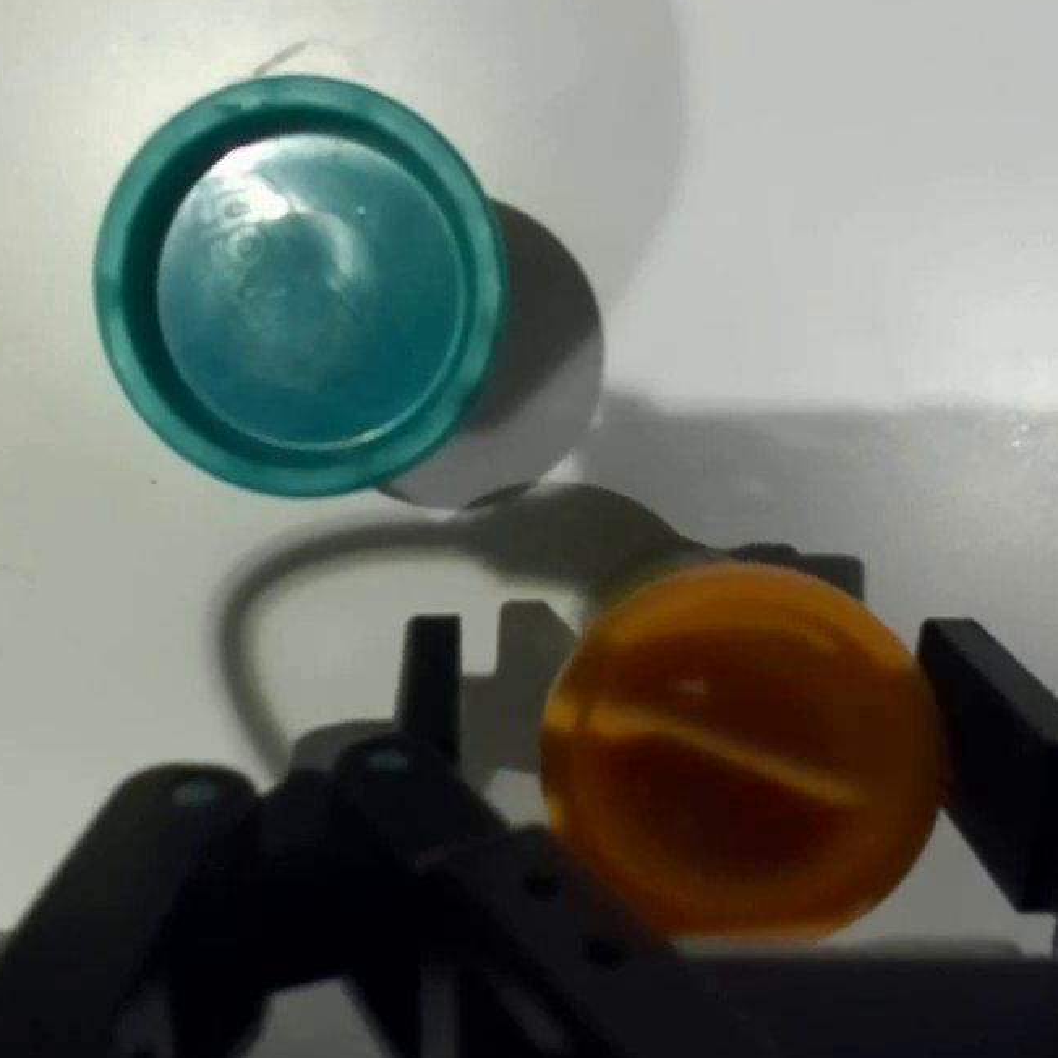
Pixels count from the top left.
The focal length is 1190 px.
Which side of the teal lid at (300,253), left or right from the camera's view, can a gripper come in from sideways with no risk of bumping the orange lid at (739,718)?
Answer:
Left
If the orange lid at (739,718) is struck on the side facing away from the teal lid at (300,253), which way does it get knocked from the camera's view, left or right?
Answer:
Left
